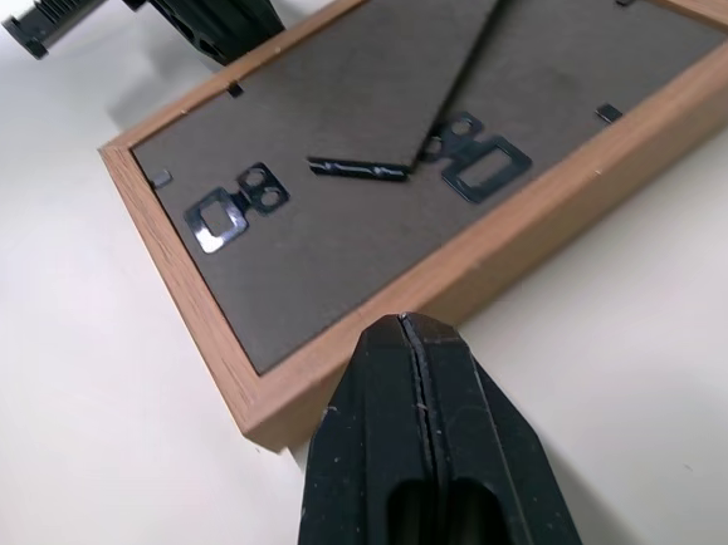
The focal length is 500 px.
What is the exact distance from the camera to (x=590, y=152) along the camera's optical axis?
0.122m

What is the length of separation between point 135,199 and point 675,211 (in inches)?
6.15

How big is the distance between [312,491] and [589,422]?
0.079 metres

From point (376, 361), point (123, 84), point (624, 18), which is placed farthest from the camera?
point (123, 84)

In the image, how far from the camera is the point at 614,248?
0.134 m

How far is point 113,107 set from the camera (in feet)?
0.703

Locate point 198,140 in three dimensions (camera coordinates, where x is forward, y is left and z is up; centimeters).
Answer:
(16.0, 5.4, 4.3)

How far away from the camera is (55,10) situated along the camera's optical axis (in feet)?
0.590

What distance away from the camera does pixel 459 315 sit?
0.127 m

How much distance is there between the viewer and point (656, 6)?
144mm

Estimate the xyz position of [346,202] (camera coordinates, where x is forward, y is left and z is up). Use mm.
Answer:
(131, 5, 18)

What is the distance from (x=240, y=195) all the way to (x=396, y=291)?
5.8cm

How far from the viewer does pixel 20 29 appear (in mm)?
178

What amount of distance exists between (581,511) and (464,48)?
0.126m

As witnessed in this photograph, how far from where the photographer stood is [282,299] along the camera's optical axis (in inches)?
4.71

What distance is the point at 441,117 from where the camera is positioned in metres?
0.139

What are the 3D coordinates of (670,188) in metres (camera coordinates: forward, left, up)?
(0.140, -0.086, 0.023)

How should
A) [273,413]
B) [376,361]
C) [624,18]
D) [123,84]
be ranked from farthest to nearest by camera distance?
[123,84]
[624,18]
[273,413]
[376,361]

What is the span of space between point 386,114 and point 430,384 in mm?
96

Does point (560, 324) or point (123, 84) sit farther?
point (123, 84)

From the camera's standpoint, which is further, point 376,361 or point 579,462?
point 579,462
